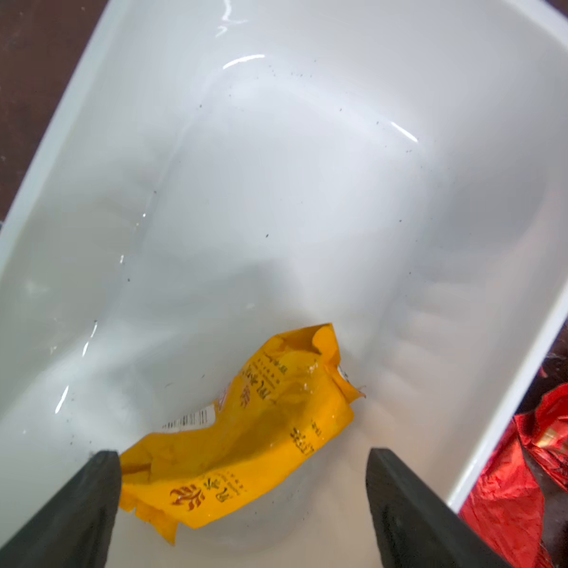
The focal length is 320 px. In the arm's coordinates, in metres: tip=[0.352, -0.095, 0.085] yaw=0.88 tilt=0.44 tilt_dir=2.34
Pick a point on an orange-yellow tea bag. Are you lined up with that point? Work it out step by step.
Orange-yellow tea bag: pixel (194, 474)
Where the gripper would land: (239, 422)
Error right in the picture: about -0.017 m
Error up in the picture: about -0.020 m
Picture right, in the arm's axes = (cos(yaw), sin(yaw)) = (cos(0.88), sin(0.88)) = (0.637, 0.771)
Picture up, in the arm's axes = (-sin(yaw), cos(yaw)) = (-0.771, 0.637)
Move = error right * picture right + error up * picture up = -0.017 * (0.637, 0.771) + (-0.020) * (-0.771, 0.637) = (0.005, -0.026) m
New position = tip + move = (0.352, -0.095) + (0.005, -0.026) = (0.357, -0.121) m
Distance to move = sqrt(0.005^2 + (-0.026)^2) = 0.026 m
Lined up (within 0.02 m)? 0.026 >= 0.02, so no
